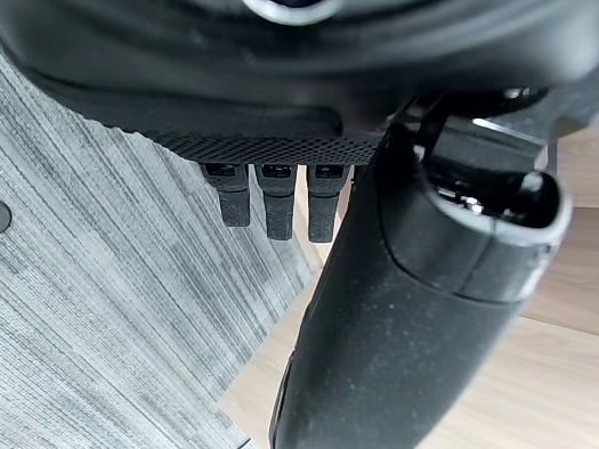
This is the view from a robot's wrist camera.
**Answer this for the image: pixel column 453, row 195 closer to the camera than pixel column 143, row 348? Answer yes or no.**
yes

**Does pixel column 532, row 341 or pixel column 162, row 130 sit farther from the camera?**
That's pixel column 532, row 341.

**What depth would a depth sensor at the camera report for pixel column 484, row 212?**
Its depth is about 2.4 inches.

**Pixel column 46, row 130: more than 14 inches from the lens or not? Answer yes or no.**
yes

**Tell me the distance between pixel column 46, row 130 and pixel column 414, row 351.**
The distance is about 25.4 inches.

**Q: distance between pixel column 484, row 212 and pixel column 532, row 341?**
approx 23.9 inches

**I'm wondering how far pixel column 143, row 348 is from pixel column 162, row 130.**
I'd say 28.5 inches.

